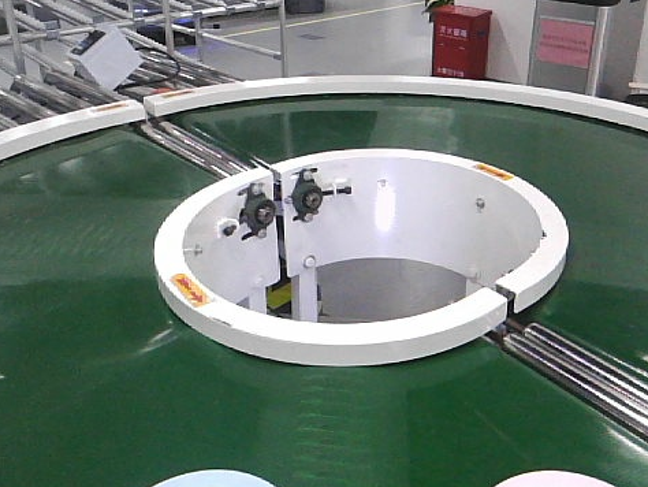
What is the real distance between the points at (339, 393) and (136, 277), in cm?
39.0
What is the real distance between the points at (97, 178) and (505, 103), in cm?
98.4
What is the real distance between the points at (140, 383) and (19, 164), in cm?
81.0
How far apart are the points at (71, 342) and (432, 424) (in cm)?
47.2
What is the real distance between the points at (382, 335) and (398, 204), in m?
0.573
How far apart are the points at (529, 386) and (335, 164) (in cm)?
64.7
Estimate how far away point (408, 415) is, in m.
0.732
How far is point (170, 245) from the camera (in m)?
0.987
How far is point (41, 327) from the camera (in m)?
0.881
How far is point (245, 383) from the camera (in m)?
0.780
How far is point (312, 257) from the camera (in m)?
1.348
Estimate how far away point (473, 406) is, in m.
0.745
